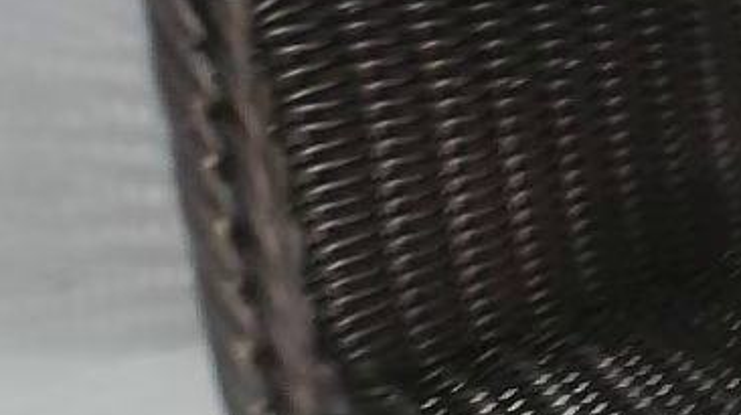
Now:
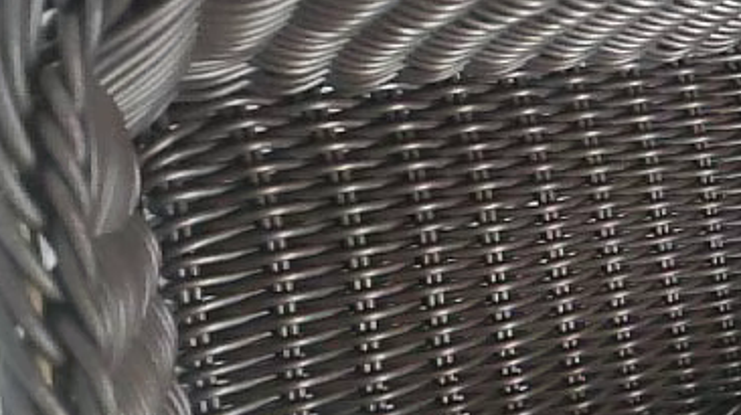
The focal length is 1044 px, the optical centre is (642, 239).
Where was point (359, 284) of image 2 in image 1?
[438, 132]
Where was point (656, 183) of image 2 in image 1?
[704, 42]
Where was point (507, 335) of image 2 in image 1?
[570, 182]
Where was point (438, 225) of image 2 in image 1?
[506, 80]
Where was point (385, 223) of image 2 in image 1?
[459, 77]
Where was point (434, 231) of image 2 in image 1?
[502, 86]
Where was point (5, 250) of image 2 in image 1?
[177, 62]
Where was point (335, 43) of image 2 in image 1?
out of view
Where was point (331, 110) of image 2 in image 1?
out of view
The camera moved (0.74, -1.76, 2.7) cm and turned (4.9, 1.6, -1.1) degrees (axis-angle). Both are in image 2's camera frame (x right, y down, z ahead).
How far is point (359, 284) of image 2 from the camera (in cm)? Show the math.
Match in image 1: (438, 132)
Lens distortion: small
Without the rotation = (438, 132) rotated by (-4.9, -1.6, 1.1) degrees = (410, 217)
Shift in y = 217 − 284 = -67 px
Pixels from centre = 217 − 239 = -22 px
Depth = (focal length × move down − pixels from centre × move ahead) / shift = (1044 × (-1.76) − (-22) × 2.7) / (-67) = (-1837.44 − (-59.4)) / (-67) = -1778.04 / (-67) = 26.5 cm
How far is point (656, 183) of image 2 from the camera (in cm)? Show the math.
Match in image 1: (704, 42)
Lens distortion: small
Without the rotation = (704, 42) rotated by (-4.9, -1.6, 1.1) degrees = (677, 134)
Shift in y = 134 − 183 = -49 px
Pixels from centre = 134 − 239 = -105 px
Depth = (focal length × move down − pixels from centre × move ahead) / shift = (1044 × (-1.76) − (-105) × 2.7) / (-49) = (-1837.44 − (-283.5)) / (-49) = -1553.94 / (-49) = 31.7 cm
